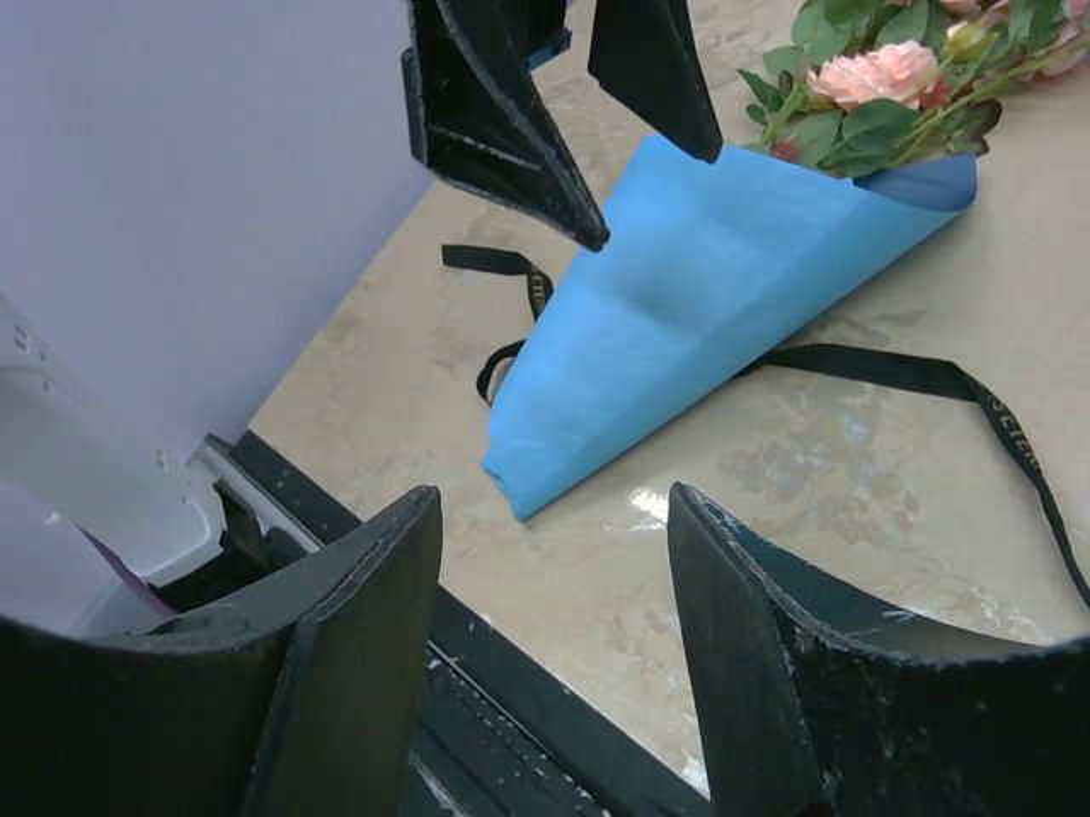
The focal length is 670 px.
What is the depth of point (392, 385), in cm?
66.0
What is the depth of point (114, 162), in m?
0.59
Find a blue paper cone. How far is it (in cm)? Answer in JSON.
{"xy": [733, 251], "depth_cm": 42.6}
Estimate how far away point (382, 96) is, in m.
0.74
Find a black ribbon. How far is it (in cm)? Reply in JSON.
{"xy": [925, 375], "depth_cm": 42.9}
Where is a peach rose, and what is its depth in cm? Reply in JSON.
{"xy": [898, 72], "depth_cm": 47.3}
